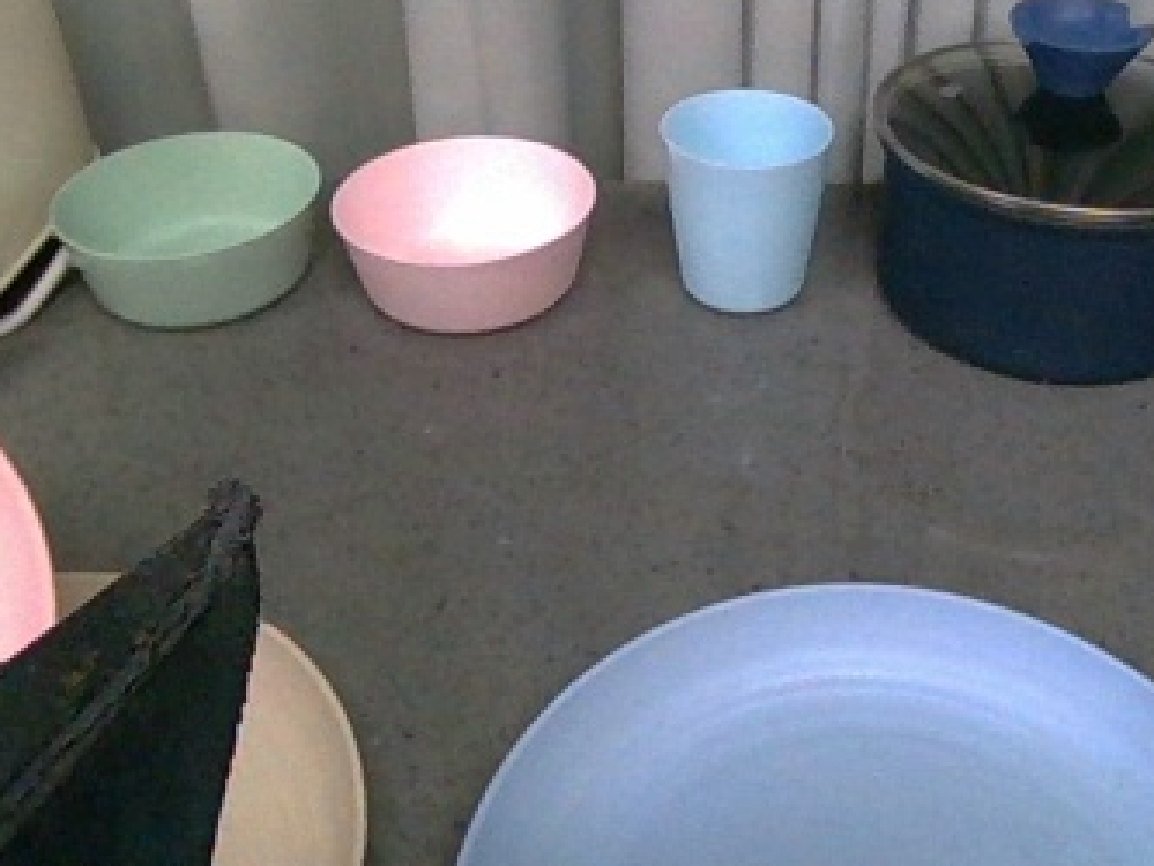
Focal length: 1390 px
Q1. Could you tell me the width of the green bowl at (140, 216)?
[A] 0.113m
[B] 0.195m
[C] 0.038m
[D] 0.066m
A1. [A]

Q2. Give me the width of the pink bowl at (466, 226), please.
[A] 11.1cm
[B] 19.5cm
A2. [A]

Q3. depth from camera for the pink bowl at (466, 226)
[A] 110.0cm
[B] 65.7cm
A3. [B]

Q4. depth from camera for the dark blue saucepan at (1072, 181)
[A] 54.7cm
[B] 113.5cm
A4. [A]

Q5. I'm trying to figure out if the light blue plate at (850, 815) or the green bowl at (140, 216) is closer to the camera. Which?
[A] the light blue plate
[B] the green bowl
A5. [A]

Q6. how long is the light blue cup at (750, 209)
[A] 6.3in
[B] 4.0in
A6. [B]

